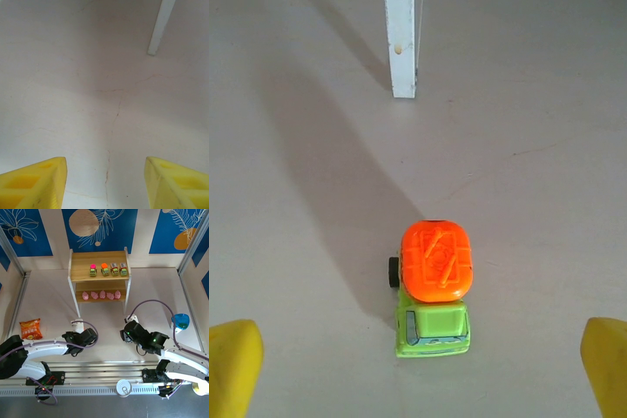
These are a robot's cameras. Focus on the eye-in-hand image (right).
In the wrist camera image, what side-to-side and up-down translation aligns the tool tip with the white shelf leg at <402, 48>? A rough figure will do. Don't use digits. Left: one centimetre and up: seven centimetres.
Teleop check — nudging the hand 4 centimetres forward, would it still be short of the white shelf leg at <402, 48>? Yes.
